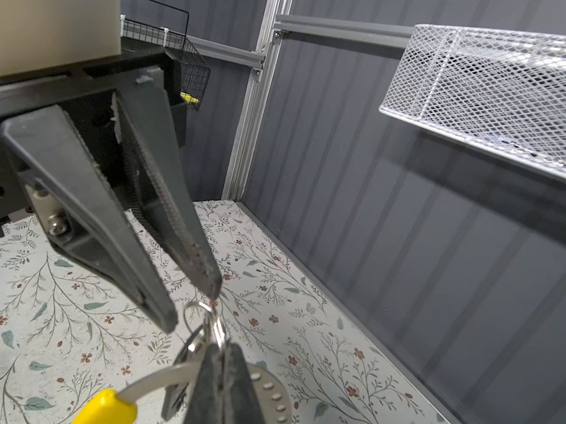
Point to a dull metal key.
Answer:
[175,398]

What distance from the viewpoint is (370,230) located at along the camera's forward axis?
621 mm

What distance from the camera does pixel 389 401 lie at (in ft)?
1.618

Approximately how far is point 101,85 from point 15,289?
47.1cm

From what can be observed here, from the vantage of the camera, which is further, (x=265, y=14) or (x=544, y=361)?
(x=265, y=14)

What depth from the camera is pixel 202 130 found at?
2.533 feet

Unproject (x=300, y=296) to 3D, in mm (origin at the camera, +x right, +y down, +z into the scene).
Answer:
(27, 155, 618)

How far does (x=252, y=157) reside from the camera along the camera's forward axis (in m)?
0.877

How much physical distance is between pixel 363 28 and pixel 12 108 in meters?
0.606

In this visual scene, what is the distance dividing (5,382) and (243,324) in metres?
0.323

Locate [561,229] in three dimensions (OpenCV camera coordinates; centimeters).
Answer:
(32.6, 1.7, 43.7)

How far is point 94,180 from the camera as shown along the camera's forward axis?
0.294 ft

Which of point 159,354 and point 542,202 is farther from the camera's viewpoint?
point 542,202

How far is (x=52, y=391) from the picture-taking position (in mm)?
317

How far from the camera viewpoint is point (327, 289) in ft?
2.190

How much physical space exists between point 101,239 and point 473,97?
414 millimetres

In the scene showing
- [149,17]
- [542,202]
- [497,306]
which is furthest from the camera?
[149,17]

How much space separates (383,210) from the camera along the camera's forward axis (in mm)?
598

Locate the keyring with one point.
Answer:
(196,344)
